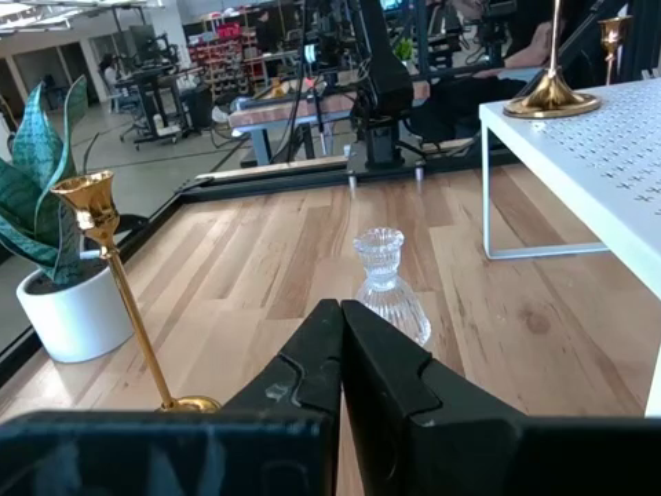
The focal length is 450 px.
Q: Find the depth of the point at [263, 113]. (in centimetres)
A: Around 190.6 centimetres.
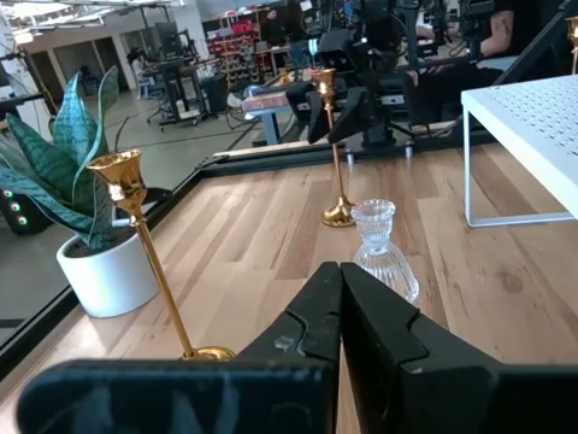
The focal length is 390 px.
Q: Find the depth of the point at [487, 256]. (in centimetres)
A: Around 38.7 centimetres.
